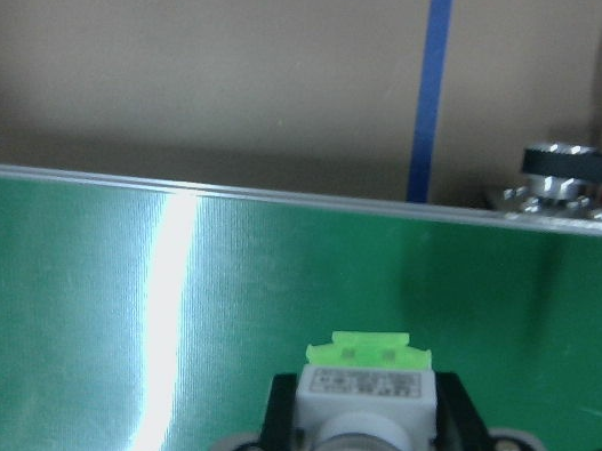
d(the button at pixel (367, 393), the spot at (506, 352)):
8.5 cm
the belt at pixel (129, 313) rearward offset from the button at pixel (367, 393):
8.8 cm
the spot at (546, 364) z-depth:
19.9 cm
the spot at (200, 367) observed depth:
22.9 cm
